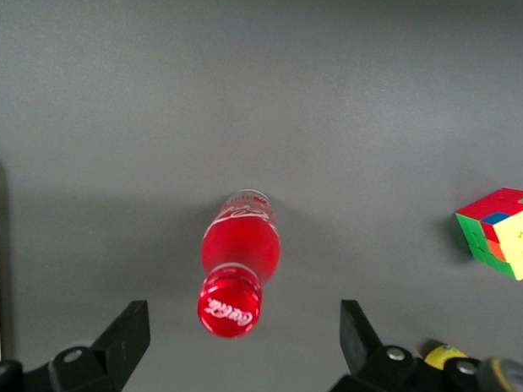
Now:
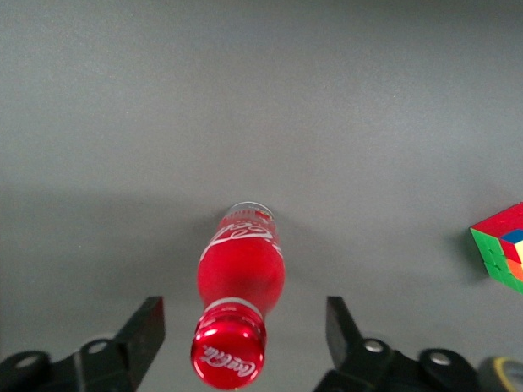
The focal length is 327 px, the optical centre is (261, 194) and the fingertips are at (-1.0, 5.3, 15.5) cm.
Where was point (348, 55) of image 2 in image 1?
[339, 51]
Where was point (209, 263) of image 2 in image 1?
[211, 238]
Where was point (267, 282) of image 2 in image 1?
[264, 253]
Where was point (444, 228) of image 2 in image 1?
[430, 213]
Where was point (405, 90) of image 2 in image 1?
[393, 84]
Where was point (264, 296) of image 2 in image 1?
[261, 264]
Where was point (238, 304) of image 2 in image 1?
[237, 267]
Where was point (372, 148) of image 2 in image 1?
[362, 138]
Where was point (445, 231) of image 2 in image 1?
[432, 216]
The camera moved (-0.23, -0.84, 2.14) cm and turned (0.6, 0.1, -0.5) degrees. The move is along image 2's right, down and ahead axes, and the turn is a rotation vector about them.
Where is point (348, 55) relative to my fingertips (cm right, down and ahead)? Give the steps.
Same point in image 1: (339, 51)
Lens distortion: small
Corrected for the turn = (339, 51) rotated by (-0.6, -0.1, 0.5) degrees = (339, 56)
Parallax in x = 339 - 348 = -9 px, too small to triangulate
Estimated depth ~ 28.2 cm
Right of the camera = (x - centre x) * depth / focal length = (348 - 261) * 28.2 / 327 = 7.5 cm
Down from the camera = (y - centre y) * depth / focal length = (55 - 194) * 28.2 / 327 = -12.0 cm
Offset = (right, down, depth) - fingertips = (7.5, -12.0, 28.2) - (-1.0, 5.3, 15.5) = (8.5, -17.3, 12.7) cm
Between the fingers? no
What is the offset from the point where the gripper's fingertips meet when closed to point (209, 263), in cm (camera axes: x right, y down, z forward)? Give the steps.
Same point in image 1: (211, 238)
Lens distortion: small
Corrected for the turn = (211, 238) rotated by (-0.6, -0.1, 0.5) degrees = (210, 241)
Parallax in y = 241 - 263 = -22 px
Pixels from centre = 241 - 194 = 47 px
Depth = (focal length * move down - pixels from centre * move ahead) / parallax = (327 * (-0.84) - 47 * 2.14) / (-22) = (-274.68 - 100.58) / (-22) = -375.26 / (-22) = 17.1 cm
Right of the camera = (x - centre x) * depth / focal length = (209 - 261) * 17.1 / 327 = -2.7 cm
Down from the camera = (y - centre y) * depth / focal length = (263 - 194) * 17.1 / 327 = 3.6 cm
Offset = (right, down, depth) - fingertips = (-2.7, 3.6, 17.1) - (-1.0, 5.3, 15.5) = (-1.7, -1.7, 1.6) cm
Between the fingers? no
